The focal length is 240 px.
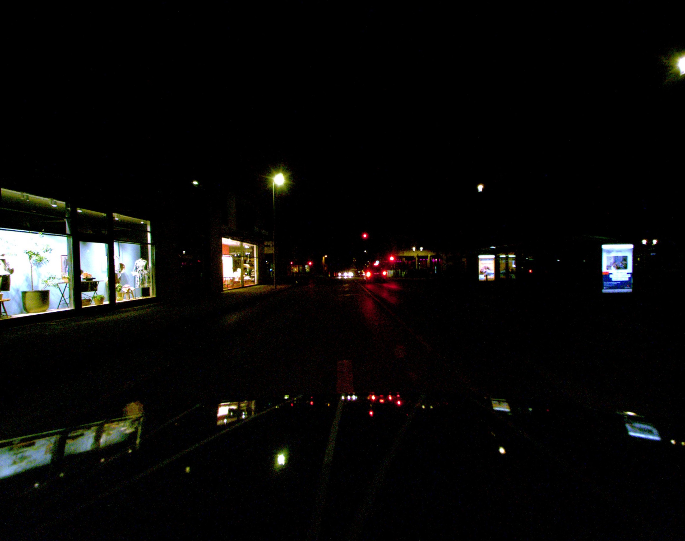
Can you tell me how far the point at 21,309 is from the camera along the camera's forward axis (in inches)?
265

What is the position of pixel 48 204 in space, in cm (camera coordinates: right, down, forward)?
(-869, -201, 707)

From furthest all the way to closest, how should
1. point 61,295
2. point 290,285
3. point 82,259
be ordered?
1. point 290,285
2. point 82,259
3. point 61,295

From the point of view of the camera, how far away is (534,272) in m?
14.2

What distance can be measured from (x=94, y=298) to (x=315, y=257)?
4603 cm

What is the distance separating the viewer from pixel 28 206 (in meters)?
7.39

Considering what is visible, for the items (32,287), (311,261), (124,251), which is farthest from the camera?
(311,261)

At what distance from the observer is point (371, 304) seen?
10.8m

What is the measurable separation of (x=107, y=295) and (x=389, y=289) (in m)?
14.7

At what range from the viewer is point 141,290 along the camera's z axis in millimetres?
9896

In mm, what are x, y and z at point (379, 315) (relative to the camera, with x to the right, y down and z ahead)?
(1251, 1447, 8328)

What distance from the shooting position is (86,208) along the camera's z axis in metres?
7.65

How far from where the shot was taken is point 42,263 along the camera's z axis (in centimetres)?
687

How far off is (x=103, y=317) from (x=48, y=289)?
151cm

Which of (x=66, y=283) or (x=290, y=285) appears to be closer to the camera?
(x=66, y=283)

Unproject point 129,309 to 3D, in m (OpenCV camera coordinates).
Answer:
(-8.08, 1.37, 9.07)

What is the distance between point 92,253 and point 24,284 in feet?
6.72

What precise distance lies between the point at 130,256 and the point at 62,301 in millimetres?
2883

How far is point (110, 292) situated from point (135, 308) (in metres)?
1.18

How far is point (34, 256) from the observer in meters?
6.87

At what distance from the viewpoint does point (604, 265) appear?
366 inches

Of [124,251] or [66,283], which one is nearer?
[66,283]

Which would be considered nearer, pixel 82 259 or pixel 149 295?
pixel 82 259
